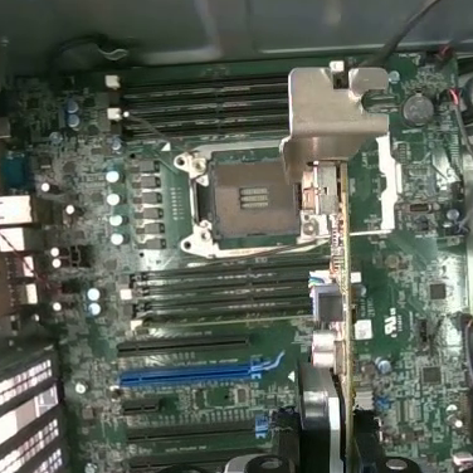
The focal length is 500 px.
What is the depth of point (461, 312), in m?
0.342
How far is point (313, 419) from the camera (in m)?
0.139
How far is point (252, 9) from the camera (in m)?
0.262
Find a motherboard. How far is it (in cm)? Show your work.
Position in the image: (188, 297)
Opposite edges: (14, 293), (465, 259)
Size in the image = √((465 − 14)² + (293 − 259)²) = 452 px
Actual size ≈ 30.0 cm
Depth = focal length × actual size / size in the image = 500 × 30.0 / 452 = 33.2 cm
